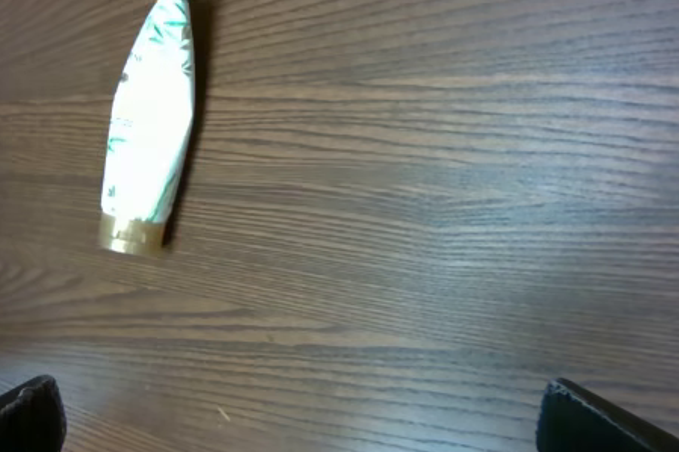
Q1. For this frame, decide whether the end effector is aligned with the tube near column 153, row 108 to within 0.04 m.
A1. no

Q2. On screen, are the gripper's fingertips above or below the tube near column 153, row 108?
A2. In the photo, the gripper's fingertips are below the tube near column 153, row 108.

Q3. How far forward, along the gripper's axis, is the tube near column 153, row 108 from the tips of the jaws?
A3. Close to 28.7 cm.

